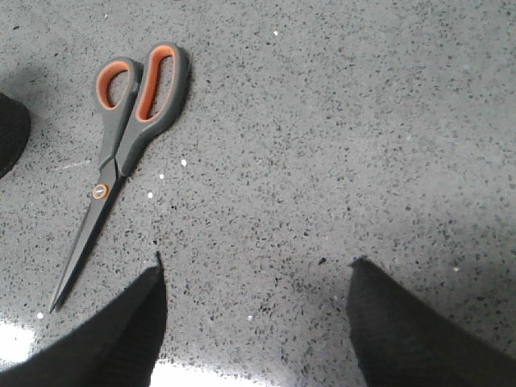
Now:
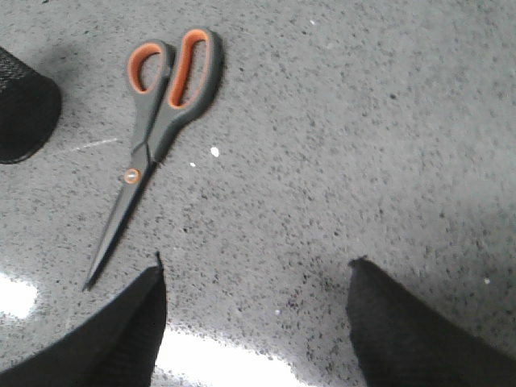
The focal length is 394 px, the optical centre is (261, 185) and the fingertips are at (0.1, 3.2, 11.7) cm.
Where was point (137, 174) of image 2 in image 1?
[105, 189]
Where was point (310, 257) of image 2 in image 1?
[281, 259]
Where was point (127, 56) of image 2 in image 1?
[96, 75]
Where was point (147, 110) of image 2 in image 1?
[115, 126]
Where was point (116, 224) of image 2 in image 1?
[85, 241]
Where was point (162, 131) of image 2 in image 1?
[130, 145]
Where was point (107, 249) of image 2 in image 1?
[76, 267]
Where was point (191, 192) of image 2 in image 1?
[160, 203]
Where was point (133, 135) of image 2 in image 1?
[101, 151]
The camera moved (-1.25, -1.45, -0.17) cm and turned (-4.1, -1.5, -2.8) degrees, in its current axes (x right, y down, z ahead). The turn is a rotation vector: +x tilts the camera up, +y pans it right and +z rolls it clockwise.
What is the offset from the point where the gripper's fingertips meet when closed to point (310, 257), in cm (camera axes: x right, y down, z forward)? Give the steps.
In image 1: (281, 259)
Lens distortion: small
With the camera's turn undone = (281, 259) rotated by (4.1, 1.5, 2.8) degrees = (288, 231)
Shift in y = 231 − 257 = -26 px
Pixels from centre = 231 − 185 = 46 px
Depth = (focal length × move down − pixels from centre × move ahead) ÷ shift = (394 × (-1.45) − 46 × (-0.17)) ÷ (-26) = (-571.3 − (-7.82)) ÷ (-26) = -563.48 ÷ (-26) = 21.7 cm
Right of the camera = (x − centre x) × depth ÷ focal length = (310 − 261) × 21.7 ÷ 394 = 2.7 cm
Down from the camera = (y − centre y) × depth ÷ focal length = (257 − 185) × 21.7 ÷ 394 = 4.0 cm
From the fingertips = (right, down, depth) − fingertips = (2.7, 4.0, 21.7) − (0.1, 3.2, 11.7) = (2.6, 0.8, 10.0) cm
Between the fingers? no
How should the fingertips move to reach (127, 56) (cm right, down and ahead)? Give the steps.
In image 1: (96, 75)
Lens distortion: small
With the camera's turn undone = (96, 75) rotated by (4.1, 1.5, 2.8) degrees = (111, 37)
Shift in y = 37 − 56 = -19 px
Pixels from centre = 37 − 185 = -148 px
Depth = (focal length × move down − pixels from centre × move ahead) ÷ shift = (394 × (-1.45) − (-148) × (-0.17)) ÷ (-19) = (-571.3 − 25.16) ÷ (-19) = -596.46 ÷ (-19) = 31.4 cm
Right of the camera ≈ -10.5 cm
Down from the camera ≈ -10.1 cm
From the fingertips = (right, down, depth) − fingertips = (-10.5, -10.1, 31.4) − (0.1, 3.2, 11.7) = (-10.6, -13.3, 19.7) cm
Between the fingers? no
